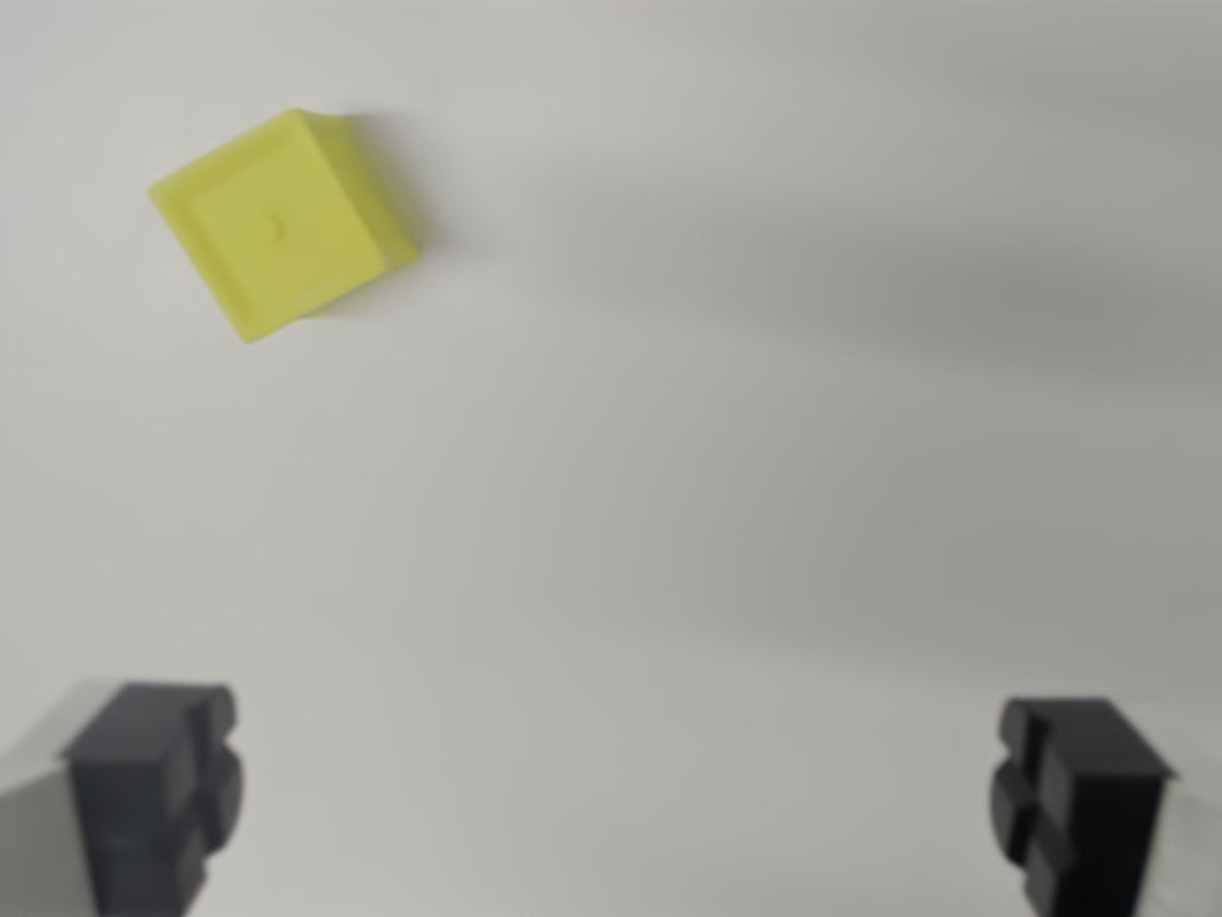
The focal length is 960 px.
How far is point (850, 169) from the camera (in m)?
0.348
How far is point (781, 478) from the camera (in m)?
0.378
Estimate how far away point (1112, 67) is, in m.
0.338
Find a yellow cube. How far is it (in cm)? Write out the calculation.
Location: (281, 218)
Edge pixels: (198, 266), (371, 173)
Size in the image = sqrt((371 - 198)^2 + (266 - 173)^2) = 196 px
True size ≈ 6.6 cm
Distance = focal length * true size / size in the image = 960 * 6.6 / 196 = 32.3 cm
